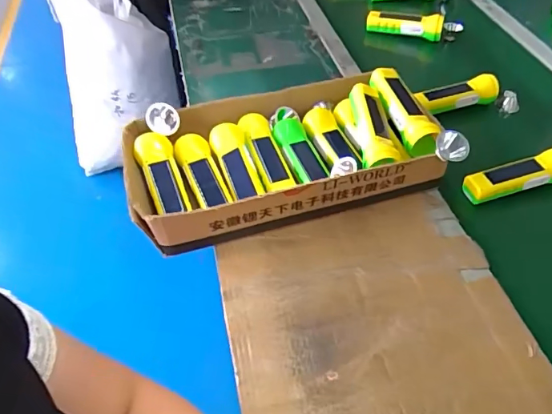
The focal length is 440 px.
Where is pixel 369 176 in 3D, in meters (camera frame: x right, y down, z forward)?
(0.123, -0.039, 0.576)

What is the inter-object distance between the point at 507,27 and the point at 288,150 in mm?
659

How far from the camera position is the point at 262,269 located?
1.835 ft

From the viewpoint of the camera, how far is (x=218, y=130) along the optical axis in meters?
0.656

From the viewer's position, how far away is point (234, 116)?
683 millimetres

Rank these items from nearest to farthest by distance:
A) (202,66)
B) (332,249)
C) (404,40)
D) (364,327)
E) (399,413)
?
(399,413) → (364,327) → (332,249) → (202,66) → (404,40)

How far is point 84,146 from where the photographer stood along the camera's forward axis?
5.423 ft

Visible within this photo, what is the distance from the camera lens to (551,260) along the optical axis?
917 millimetres

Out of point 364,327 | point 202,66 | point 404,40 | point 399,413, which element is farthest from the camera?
point 404,40

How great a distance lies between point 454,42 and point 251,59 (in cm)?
45.3

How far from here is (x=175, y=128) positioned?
0.660m

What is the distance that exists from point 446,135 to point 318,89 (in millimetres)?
225

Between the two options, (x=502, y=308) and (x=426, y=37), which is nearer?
(x=502, y=308)

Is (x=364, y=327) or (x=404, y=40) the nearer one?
(x=364, y=327)

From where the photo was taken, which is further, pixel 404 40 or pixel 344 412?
pixel 404 40

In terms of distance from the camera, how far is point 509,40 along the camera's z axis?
37.12 inches

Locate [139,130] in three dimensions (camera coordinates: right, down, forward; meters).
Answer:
(-0.188, -0.105, 0.649)

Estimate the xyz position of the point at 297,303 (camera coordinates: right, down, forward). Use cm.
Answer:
(2.6, 11.6, 52.6)

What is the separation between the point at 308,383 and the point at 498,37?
34.51 inches

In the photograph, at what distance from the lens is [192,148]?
2.131 ft

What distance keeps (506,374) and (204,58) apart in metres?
0.774

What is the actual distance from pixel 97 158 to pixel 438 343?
1451 millimetres

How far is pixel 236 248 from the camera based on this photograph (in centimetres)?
58.0
